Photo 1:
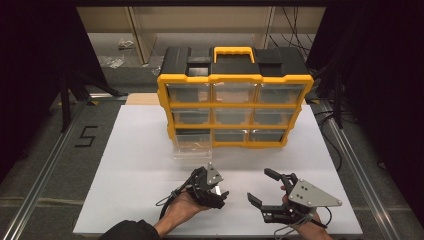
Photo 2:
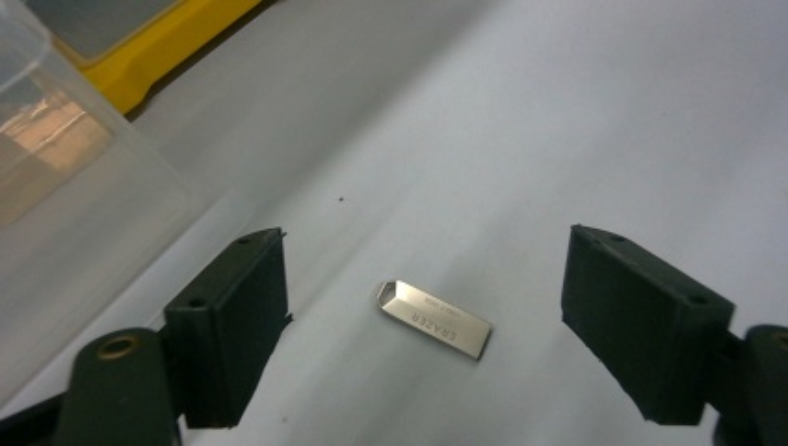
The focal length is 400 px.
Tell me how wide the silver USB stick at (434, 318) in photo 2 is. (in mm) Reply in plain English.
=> The true width of the silver USB stick at (434, 318) in photo 2 is 12 mm.
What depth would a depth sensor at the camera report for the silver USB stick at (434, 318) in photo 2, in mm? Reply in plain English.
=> The distance from the camera to the silver USB stick at (434, 318) in photo 2 is 130 mm.
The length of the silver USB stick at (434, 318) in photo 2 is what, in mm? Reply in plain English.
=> The overall length of the silver USB stick at (434, 318) in photo 2 works out to 38 mm.
